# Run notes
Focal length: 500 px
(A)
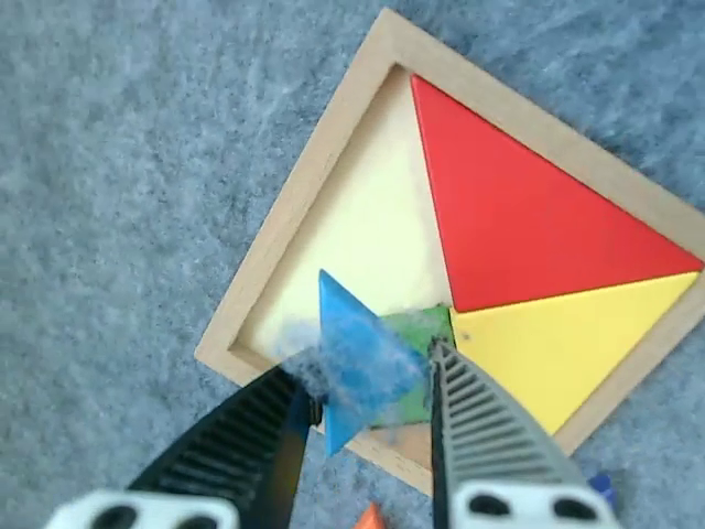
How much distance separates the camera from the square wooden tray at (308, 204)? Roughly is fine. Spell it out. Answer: fourteen centimetres
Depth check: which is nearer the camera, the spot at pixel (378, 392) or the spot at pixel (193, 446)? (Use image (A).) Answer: the spot at pixel (193, 446)
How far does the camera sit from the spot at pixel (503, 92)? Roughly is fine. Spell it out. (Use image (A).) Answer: thirteen centimetres
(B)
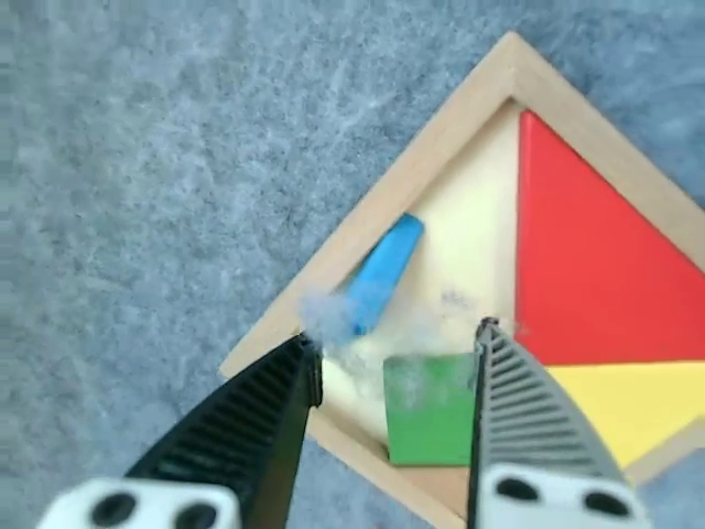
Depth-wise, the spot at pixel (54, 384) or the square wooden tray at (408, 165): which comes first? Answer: the square wooden tray at (408, 165)
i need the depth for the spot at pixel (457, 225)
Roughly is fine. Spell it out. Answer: thirteen centimetres
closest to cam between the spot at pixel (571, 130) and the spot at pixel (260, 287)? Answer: the spot at pixel (571, 130)
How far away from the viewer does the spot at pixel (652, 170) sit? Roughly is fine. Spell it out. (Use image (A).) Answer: fourteen centimetres
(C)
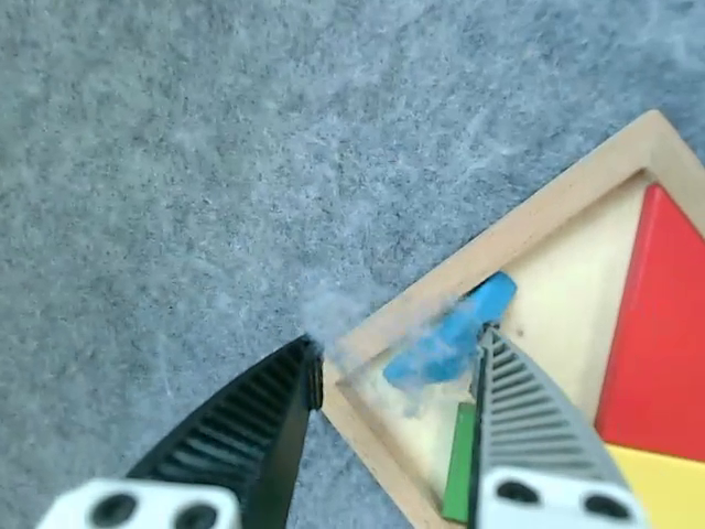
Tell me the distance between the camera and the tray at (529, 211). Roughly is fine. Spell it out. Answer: thirteen centimetres
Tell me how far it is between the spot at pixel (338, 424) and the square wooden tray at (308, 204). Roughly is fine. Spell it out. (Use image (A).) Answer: six centimetres
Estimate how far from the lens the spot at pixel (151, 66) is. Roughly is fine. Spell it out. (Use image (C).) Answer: sixteen centimetres
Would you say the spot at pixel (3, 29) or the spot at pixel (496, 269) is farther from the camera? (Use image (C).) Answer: the spot at pixel (3, 29)
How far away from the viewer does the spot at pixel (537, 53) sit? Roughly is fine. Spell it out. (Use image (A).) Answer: thirteen centimetres
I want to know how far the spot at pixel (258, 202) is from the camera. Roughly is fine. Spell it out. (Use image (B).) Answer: fourteen centimetres
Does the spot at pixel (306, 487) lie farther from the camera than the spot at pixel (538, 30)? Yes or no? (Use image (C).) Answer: yes
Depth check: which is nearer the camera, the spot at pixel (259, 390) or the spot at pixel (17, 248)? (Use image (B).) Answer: the spot at pixel (259, 390)
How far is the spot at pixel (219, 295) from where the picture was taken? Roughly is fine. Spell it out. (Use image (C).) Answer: sixteen centimetres
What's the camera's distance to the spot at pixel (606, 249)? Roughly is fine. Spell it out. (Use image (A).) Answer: fourteen centimetres
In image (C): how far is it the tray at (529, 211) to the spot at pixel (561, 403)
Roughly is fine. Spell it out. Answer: five centimetres
